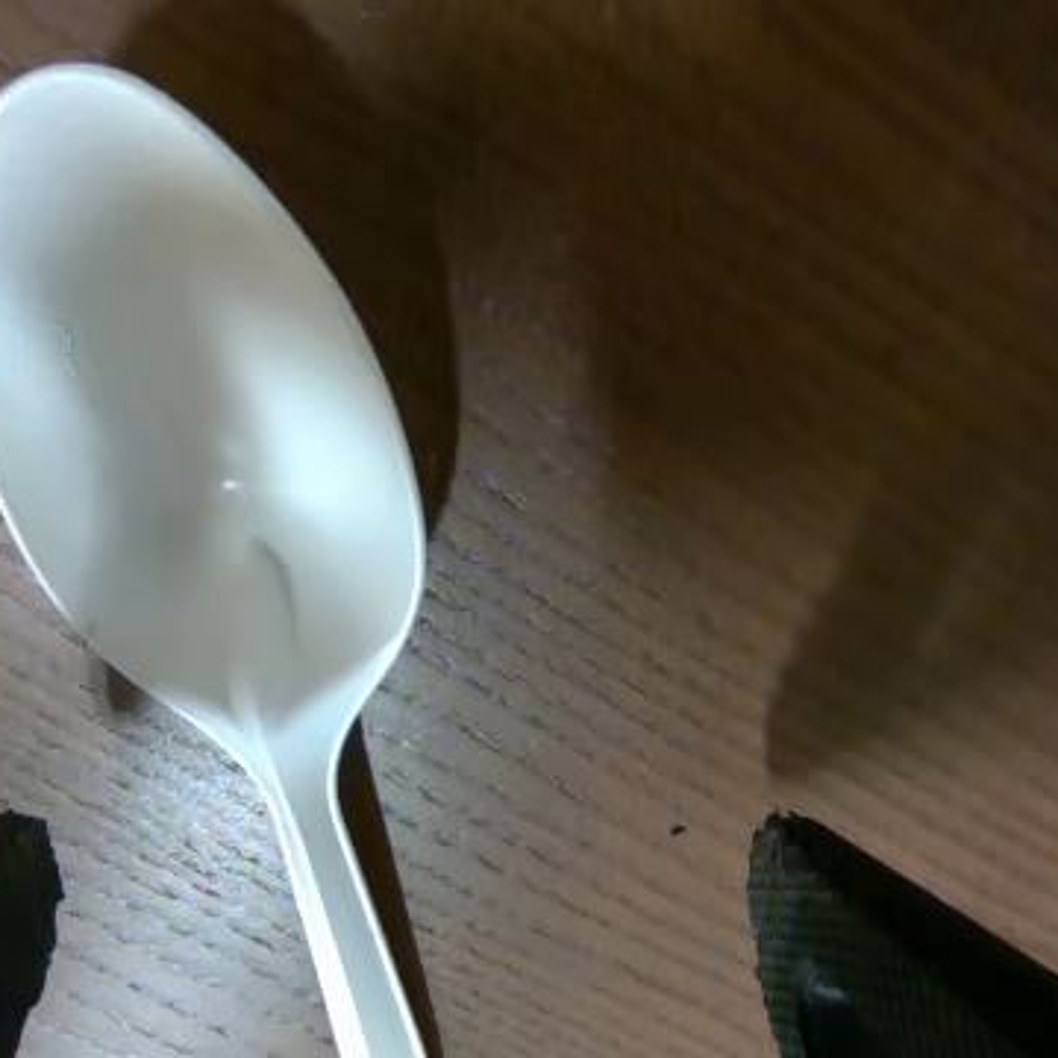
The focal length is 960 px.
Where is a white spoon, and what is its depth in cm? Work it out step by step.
Position in the image: (171, 383)
Opposite edges: (86, 633), (409, 471)
Span in the image = sqrt((409 - 86)^2 + (633 - 471)^2) = 361 px
True span ≈ 3.5 cm
Depth = focal length * true span / span in the image = 960 * 3.5 / 361 = 9.3 cm
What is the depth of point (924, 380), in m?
0.09
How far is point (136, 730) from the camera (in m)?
0.11
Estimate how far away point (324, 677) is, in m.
0.09
